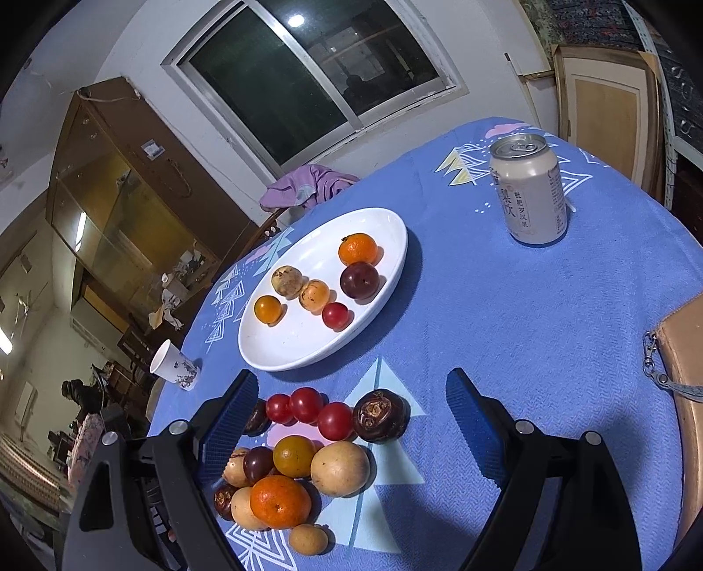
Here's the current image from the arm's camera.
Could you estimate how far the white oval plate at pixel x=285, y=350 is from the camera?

31.2 centimetres

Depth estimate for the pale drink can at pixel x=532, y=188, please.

16.5 centimetres

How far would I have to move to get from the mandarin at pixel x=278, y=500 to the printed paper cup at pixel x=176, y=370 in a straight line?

35.8 centimetres

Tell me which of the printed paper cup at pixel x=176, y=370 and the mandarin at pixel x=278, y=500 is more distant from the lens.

the printed paper cup

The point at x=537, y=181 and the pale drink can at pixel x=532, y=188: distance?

0.7 centimetres

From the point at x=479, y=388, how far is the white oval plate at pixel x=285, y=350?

22.2 centimetres

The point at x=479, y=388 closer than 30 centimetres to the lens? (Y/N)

Y

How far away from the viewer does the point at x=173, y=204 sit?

102.2 centimetres

